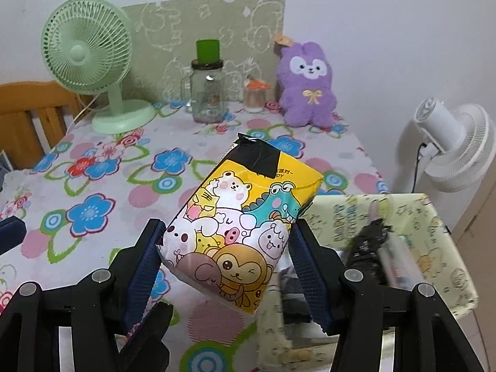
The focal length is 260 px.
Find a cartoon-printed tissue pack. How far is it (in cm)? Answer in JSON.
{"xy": [225, 242], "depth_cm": 9.9}
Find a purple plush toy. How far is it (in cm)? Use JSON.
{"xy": [308, 100], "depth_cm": 54.4}
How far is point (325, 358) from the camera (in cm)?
12.0
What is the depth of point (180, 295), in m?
0.26
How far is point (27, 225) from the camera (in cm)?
32.5
